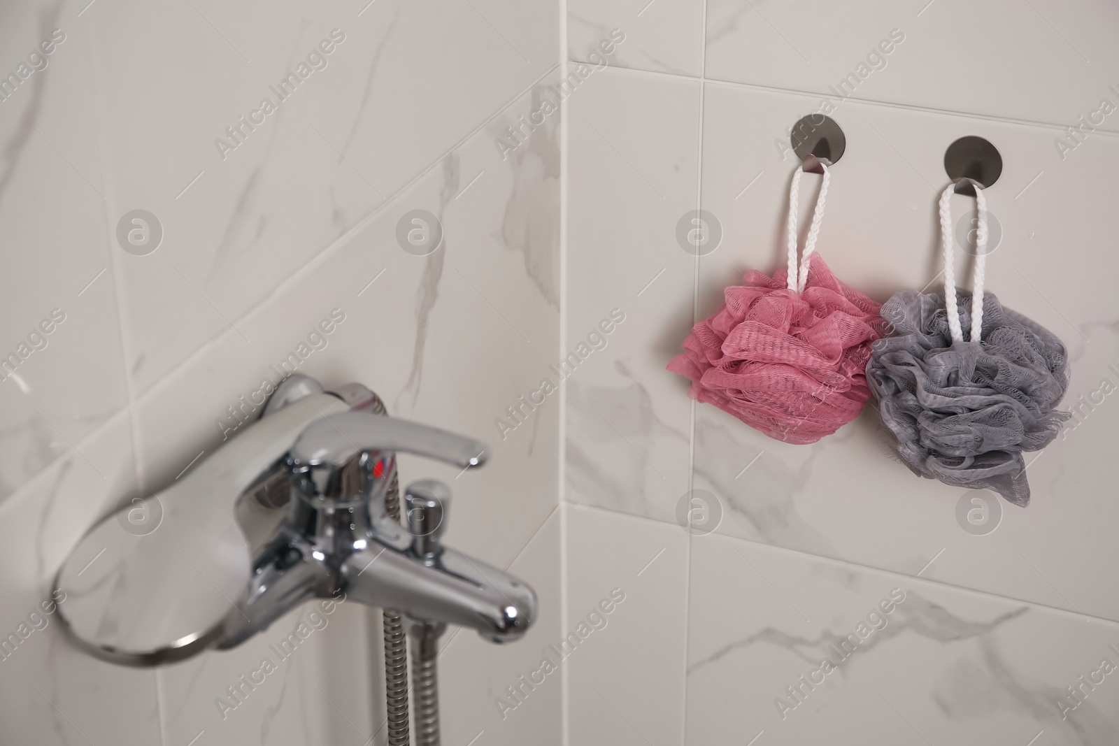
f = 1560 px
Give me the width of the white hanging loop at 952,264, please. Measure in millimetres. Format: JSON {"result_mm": 22}
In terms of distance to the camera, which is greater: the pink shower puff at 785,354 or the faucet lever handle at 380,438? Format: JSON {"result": "pink shower puff"}
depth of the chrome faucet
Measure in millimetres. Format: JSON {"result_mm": 643}
